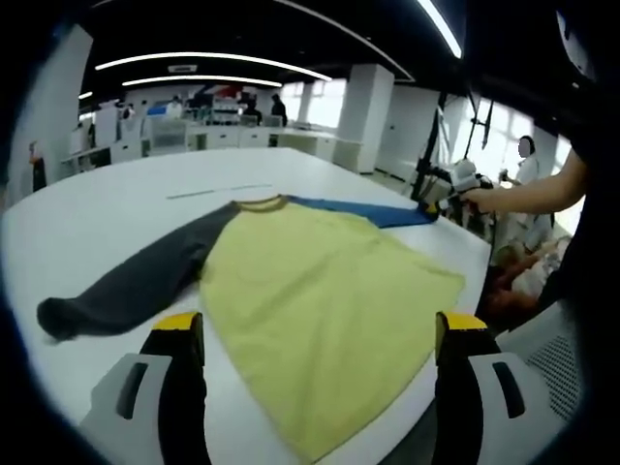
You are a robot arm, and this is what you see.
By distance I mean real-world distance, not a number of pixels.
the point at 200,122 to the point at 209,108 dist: 0.7 m
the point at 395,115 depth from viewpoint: 4.2 m
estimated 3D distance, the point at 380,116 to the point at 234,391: 4.9 m
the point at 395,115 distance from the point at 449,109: 1.4 m
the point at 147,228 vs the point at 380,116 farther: the point at 380,116
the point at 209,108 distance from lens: 4.4 m
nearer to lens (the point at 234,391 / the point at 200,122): the point at 234,391
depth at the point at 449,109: 3.3 m
